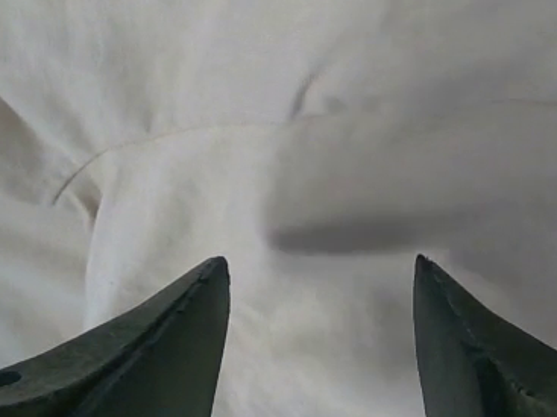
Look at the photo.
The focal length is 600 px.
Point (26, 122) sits 21.8 centimetres from the camera.
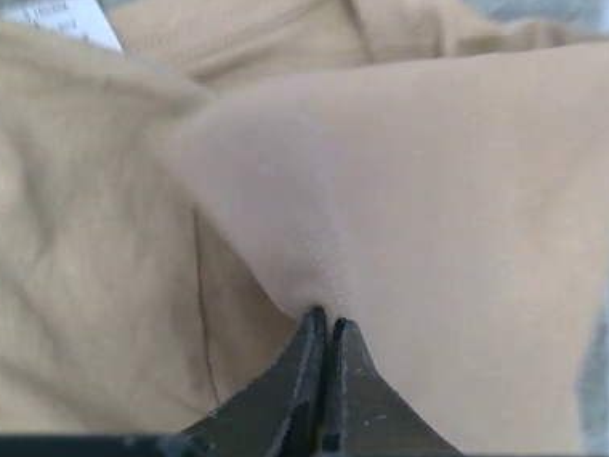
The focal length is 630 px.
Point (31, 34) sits 16.1 centimetres from the camera.
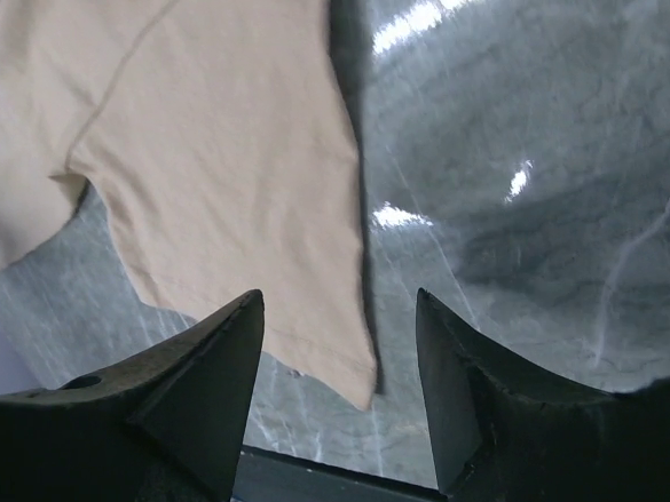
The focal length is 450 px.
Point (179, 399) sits 8.1 centimetres from the camera.
